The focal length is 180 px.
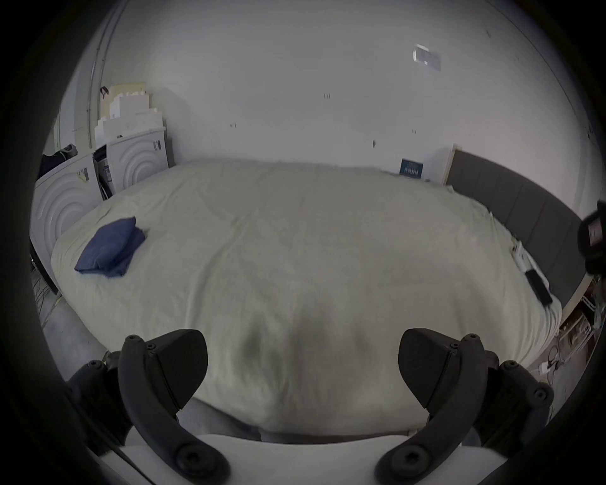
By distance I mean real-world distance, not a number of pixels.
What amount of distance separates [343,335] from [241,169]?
0.885 m

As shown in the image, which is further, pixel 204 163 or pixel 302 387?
pixel 204 163

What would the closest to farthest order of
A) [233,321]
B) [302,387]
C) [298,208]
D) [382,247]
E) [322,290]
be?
[302,387]
[233,321]
[322,290]
[382,247]
[298,208]

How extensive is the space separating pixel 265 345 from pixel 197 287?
143 millimetres

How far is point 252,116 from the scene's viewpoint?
3.236 ft

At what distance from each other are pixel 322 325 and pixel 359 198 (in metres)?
0.455

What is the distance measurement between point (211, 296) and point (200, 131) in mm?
1407

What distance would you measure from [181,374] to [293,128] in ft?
4.136

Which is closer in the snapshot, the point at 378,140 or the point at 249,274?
the point at 249,274

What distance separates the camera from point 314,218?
1.432ft

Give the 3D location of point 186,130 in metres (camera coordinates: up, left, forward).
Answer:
(0.899, 0.936, 1.045)

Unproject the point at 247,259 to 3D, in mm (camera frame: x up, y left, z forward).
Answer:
(-28, 100, 307)

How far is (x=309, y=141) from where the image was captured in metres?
1.063

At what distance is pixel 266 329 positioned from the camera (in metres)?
0.208

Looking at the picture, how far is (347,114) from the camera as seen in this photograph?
0.925m

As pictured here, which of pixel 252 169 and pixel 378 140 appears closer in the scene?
pixel 252 169

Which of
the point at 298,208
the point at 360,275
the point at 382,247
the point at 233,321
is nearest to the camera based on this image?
the point at 233,321

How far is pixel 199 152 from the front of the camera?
1.151 metres

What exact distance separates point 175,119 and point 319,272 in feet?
5.471

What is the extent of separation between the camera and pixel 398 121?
0.889 metres

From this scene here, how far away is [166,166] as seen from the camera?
1.078 metres

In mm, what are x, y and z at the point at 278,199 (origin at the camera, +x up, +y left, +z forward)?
(127, 74, 510)

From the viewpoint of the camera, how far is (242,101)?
0.925 meters
